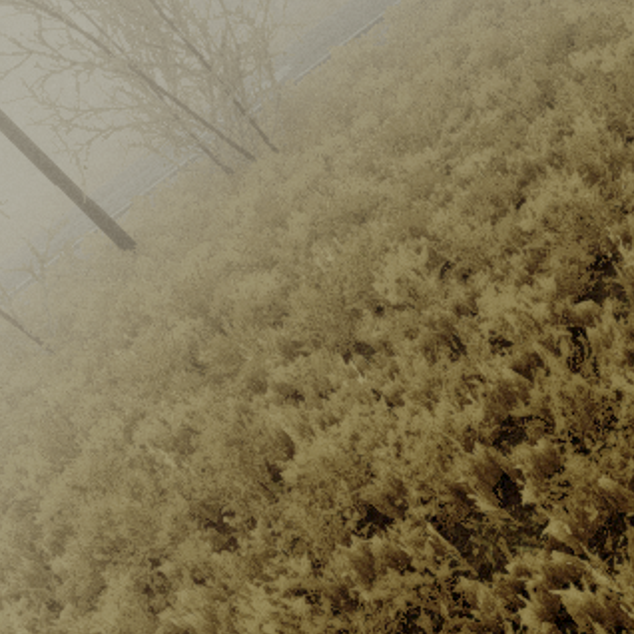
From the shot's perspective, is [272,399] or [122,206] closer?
[272,399]

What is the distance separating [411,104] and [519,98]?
286 cm

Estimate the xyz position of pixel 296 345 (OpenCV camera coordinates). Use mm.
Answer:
(-181, 274, 7104)

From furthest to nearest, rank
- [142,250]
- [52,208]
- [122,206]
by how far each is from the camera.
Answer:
[52,208] → [122,206] → [142,250]

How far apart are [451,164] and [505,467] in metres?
4.64

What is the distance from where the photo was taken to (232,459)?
5.48 metres

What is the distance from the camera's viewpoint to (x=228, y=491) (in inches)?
226

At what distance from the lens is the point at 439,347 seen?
5478 mm

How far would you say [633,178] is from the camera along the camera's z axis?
4974 millimetres

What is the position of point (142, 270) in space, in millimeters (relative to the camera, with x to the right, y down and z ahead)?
(-3044, -923, 12049)

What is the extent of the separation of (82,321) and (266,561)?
774cm

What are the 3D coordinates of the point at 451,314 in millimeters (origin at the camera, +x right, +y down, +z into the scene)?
(1185, -42, 5449)

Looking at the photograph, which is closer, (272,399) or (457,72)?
(272,399)

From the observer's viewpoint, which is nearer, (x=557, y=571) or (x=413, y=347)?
(x=557, y=571)

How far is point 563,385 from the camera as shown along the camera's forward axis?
389cm

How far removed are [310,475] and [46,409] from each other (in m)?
6.58

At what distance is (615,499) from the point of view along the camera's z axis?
3460mm

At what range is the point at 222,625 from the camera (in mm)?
4694

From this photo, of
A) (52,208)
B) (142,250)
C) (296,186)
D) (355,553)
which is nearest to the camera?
(355,553)

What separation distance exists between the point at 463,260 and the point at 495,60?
16.3ft

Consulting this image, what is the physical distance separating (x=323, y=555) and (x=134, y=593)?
78.9 inches

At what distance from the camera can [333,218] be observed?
27.5 ft
